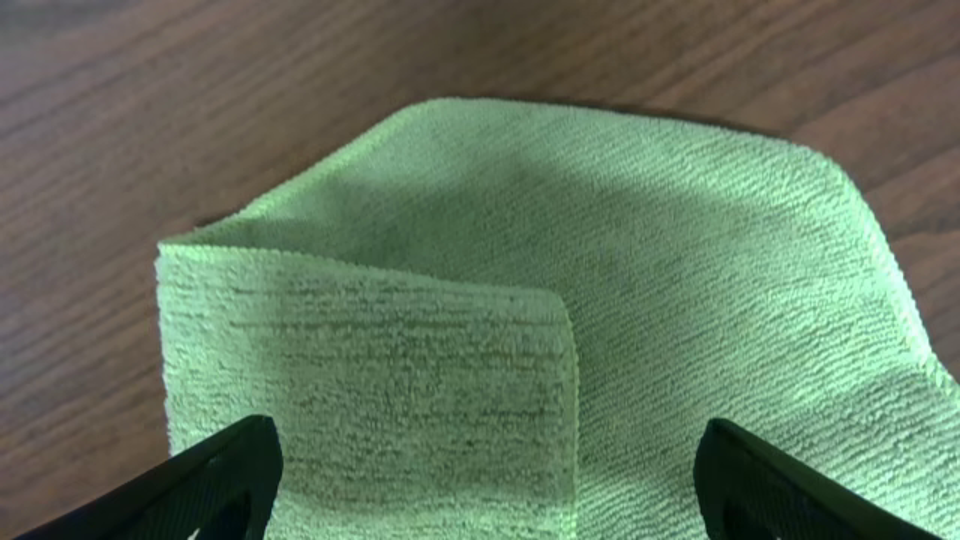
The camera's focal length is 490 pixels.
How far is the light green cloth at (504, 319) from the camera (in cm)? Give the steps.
True span ≈ 20.3 cm
Edges: (161, 319), (918, 319)
Apparent span = 918 - 161 = 757 px
Distance from the camera = focal length * true span / apparent span = 490 * 20.3 / 757 = 13.1 cm
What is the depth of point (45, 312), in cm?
16.0
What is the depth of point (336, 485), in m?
0.128
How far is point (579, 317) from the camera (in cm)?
13.4
